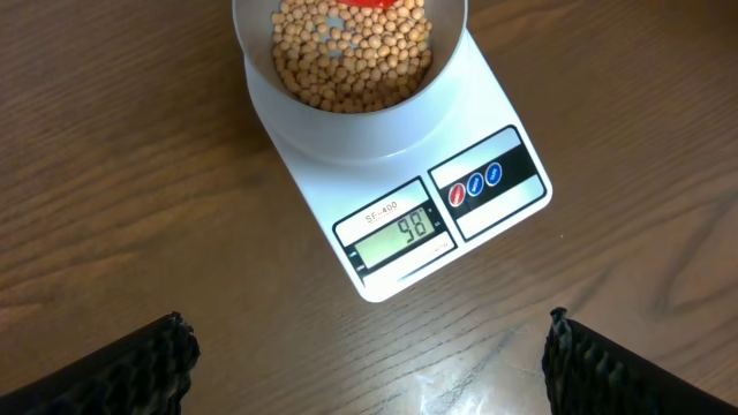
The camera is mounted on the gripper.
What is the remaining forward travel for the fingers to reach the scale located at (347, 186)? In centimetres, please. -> 15.5 centimetres forward.
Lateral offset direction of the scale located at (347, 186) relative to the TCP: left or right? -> Going by the photo, left.
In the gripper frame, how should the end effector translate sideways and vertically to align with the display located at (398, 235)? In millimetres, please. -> It's 18 millimetres right and 54 millimetres down.
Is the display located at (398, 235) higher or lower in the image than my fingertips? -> In the image, the display located at (398, 235) appears higher than the fingertips.
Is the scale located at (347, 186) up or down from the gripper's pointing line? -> Go down.
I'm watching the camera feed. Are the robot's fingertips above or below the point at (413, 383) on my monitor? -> In the picture, the robot's fingertips are above the point at (413, 383).
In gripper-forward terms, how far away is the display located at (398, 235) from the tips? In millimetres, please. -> Still 146 millimetres.
